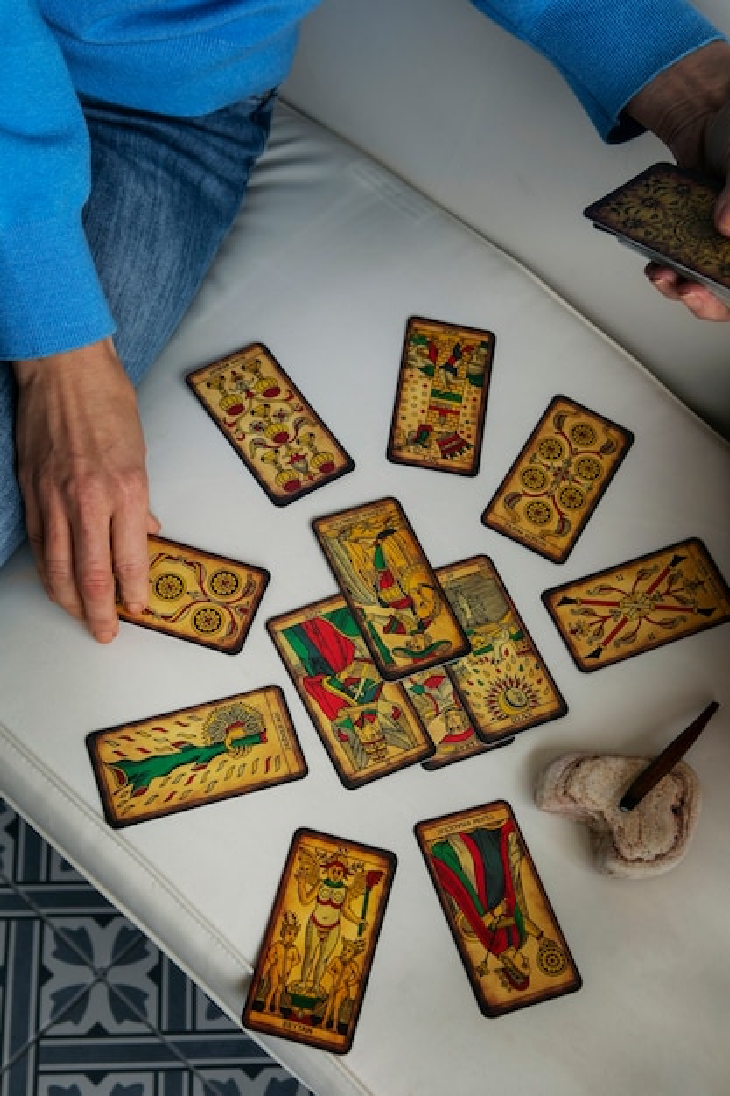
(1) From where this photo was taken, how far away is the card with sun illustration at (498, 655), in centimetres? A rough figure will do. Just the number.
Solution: 109
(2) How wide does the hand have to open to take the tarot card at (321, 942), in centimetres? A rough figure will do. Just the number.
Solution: 6
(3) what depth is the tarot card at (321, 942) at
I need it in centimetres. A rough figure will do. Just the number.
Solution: 100
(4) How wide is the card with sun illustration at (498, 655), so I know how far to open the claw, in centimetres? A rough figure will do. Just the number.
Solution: 6
